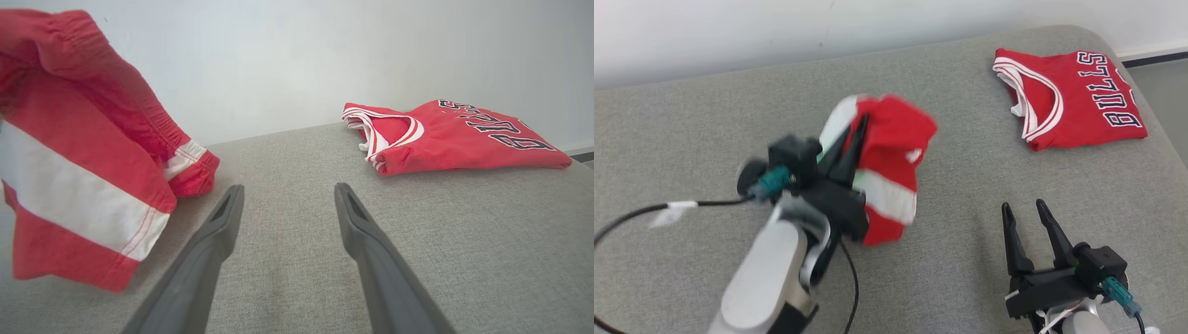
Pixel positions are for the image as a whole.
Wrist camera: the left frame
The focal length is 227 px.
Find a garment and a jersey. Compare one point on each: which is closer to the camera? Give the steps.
Garment: pixel (84, 185), depth ≈ 15.0 cm
Jersey: pixel (450, 136), depth ≈ 24.4 cm
Comparison: 15.0 < 24.4
Answer: garment
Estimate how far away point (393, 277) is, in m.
0.066
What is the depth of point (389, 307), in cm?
6.0
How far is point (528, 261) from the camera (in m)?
0.152
